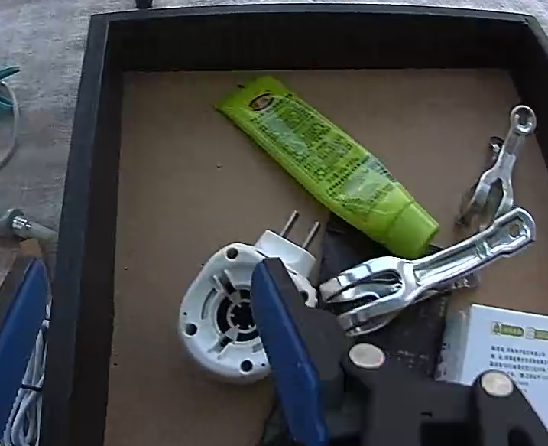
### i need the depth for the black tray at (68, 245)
19.6 cm

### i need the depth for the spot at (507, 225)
21.0 cm

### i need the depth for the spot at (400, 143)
28.9 cm

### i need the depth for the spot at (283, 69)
30.3 cm

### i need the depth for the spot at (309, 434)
7.6 cm

